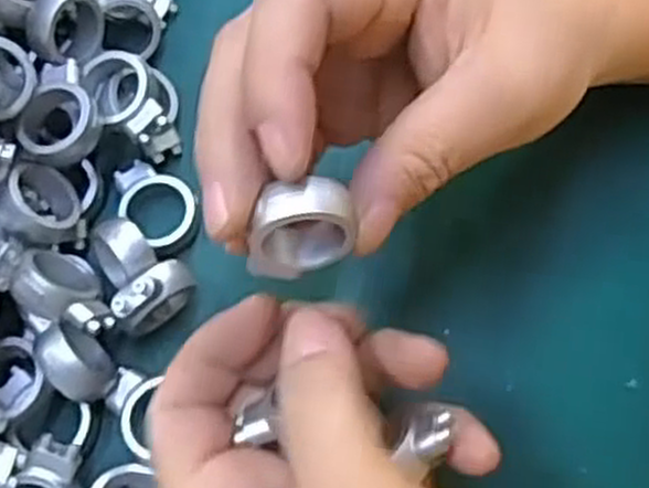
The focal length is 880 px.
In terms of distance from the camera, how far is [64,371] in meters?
0.262

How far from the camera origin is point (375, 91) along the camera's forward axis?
24.2 centimetres

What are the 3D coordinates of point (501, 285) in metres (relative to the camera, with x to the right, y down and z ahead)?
(0.059, 0.014, 0.296)

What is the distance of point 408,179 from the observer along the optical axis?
0.218 meters

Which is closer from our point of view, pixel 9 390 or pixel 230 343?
pixel 230 343

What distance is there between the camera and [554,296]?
0.294m

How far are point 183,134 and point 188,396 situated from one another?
0.354 feet

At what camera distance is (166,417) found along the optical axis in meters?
0.230

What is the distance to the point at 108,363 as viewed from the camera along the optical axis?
0.915 feet

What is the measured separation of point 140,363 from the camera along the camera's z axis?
0.932ft

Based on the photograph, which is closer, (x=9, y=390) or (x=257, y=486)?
(x=257, y=486)

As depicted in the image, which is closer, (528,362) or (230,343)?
(230,343)

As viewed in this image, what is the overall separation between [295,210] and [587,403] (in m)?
0.134

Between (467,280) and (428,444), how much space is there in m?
0.083

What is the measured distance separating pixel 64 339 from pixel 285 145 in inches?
4.41

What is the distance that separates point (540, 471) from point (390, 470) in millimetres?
93

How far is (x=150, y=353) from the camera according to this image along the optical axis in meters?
0.286

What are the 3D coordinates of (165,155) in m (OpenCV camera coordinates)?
(-0.055, -0.031, 0.303)

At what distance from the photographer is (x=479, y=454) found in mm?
226

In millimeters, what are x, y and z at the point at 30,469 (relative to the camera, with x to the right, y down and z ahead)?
(-83, 63, 259)

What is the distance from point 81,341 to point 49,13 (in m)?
0.107
